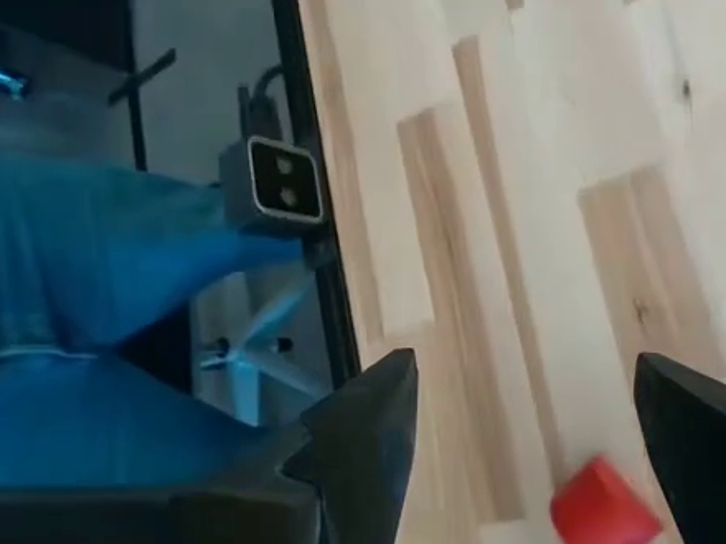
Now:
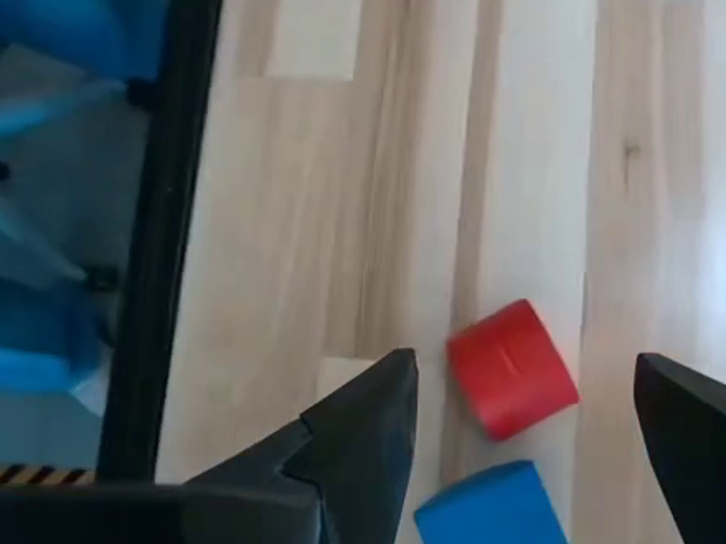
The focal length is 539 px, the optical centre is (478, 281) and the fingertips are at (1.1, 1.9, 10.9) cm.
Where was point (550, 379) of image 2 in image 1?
[636, 519]
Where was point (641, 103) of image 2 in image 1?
[637, 268]
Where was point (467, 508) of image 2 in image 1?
out of view
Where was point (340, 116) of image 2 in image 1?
[435, 348]
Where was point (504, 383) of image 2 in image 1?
[603, 528]
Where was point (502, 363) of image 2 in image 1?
[597, 514]
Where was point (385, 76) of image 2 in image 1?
[453, 308]
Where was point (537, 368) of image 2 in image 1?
[624, 512]
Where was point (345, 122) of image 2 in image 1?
[440, 351]
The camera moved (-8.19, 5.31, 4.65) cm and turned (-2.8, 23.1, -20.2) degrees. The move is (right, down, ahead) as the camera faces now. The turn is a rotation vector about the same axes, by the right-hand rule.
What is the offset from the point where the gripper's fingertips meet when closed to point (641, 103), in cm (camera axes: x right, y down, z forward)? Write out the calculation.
In image 1: (637, 268)
Lens distortion: small
Corrected for the turn = (637, 268) rotated by (2.8, -23.1, 20.2) degrees = (419, 259)
Parallax in x = 419 - 641 = -222 px
Pixels from centre = 419 - 478 = -59 px
Depth = (focal length * move right - pixels from centre * move ahead) / parallax = (539 * (-8.19) - (-59) * 4.65) / (-222) = (-4414.41 - (-274.35)) / (-222) = -4140.06 / (-222) = 18.6 cm
Right of the camera = (x - centre x) * depth / focal length = (641 - 478) * 18.6 / 539 = 5.6 cm
Down from the camera = (y - centre y) * depth / focal length = (103 - 281) * 18.6 / 539 = -6.1 cm
Offset = (right, down, depth) - fingertips = (5.6, -6.1, 18.6) - (1.1, 1.9, 10.9) = (4.5, -8.0, 7.7) cm
Would the fingertips close on that exact spot? no
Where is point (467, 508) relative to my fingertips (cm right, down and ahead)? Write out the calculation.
In image 1: out of view, so can't triangulate
Depth by eye ≈ 15.5 cm
Right of the camera = (x - centre x) * depth / focal length = (467 - 478) * 15.5 / 539 = -0.3 cm
Down from the camera = (y - centre y) * depth / focal length = (508 - 281) * 15.5 / 539 = 6.5 cm
Offset = (right, down, depth) - fingertips = (-0.3, 6.5, 15.5) - (1.1, 1.9, 10.9) = (-1.4, 4.6, 4.6) cm
Would the fingertips close on that exact spot? no
